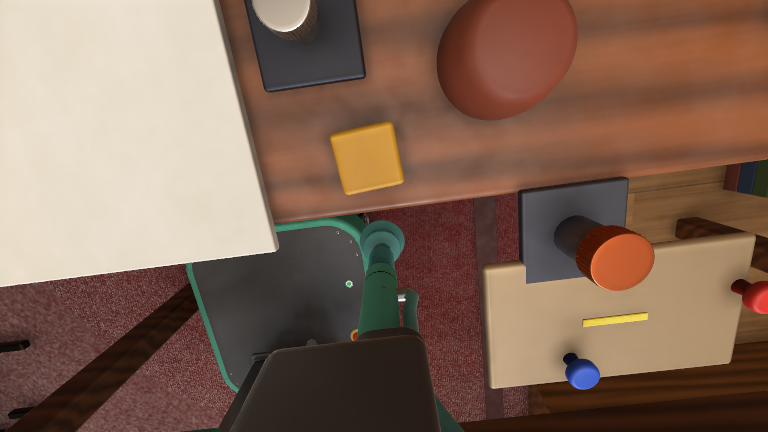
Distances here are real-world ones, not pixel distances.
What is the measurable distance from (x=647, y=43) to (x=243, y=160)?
0.327 meters

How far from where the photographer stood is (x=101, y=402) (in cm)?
68.4

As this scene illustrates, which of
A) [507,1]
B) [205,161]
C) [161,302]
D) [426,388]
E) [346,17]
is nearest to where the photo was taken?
[426,388]

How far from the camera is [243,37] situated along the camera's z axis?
9.45 inches

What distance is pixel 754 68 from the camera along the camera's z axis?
0.805 ft

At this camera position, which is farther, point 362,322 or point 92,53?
point 92,53

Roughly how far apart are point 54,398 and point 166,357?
1.974 feet

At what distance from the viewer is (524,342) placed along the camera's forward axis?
30.4cm

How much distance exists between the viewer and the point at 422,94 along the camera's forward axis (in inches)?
9.89

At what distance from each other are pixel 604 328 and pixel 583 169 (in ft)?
0.511

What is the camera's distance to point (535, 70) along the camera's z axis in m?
0.196

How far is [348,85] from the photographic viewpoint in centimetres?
24.9

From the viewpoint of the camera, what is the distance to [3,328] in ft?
3.785

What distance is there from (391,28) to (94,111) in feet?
0.782

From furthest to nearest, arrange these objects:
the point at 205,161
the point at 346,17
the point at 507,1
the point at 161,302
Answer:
the point at 161,302, the point at 205,161, the point at 346,17, the point at 507,1

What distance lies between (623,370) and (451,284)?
792mm

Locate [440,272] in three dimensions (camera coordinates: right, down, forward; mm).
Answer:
(195, 195, 1088)

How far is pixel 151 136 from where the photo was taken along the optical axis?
0.249 meters

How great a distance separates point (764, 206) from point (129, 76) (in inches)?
65.87

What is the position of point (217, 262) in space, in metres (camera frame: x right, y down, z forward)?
(-0.437, 0.122, 0.825)

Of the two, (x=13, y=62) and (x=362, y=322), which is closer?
(x=362, y=322)

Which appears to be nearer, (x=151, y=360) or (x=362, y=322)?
(x=362, y=322)

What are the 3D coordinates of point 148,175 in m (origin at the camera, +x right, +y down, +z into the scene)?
(-0.193, -0.033, 0.258)
